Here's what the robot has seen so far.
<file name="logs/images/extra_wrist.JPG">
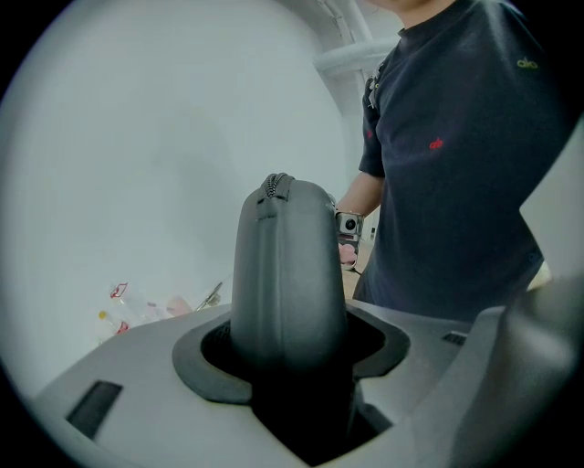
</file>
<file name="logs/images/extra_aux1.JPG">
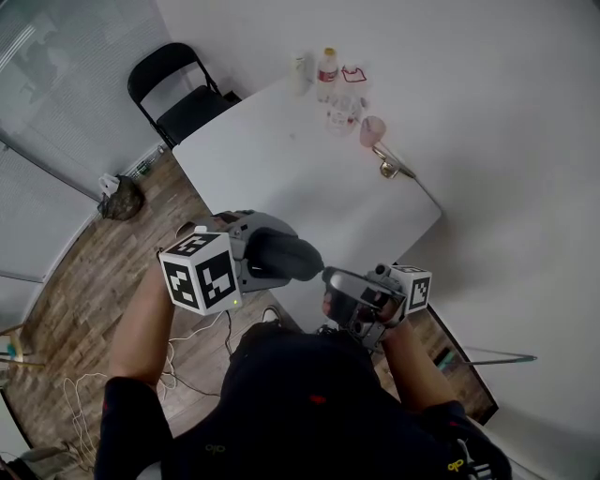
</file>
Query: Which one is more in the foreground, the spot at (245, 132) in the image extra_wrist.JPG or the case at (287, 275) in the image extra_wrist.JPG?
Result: The case at (287, 275) in the image extra_wrist.JPG
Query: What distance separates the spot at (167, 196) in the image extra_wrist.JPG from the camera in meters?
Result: 0.363 m
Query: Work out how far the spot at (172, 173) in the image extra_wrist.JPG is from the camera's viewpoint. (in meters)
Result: 0.357 m
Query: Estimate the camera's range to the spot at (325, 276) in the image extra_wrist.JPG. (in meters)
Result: 0.070 m
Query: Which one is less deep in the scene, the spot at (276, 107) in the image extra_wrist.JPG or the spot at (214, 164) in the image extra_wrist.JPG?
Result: The spot at (214, 164) in the image extra_wrist.JPG
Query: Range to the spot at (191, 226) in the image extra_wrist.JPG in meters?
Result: 0.448 m
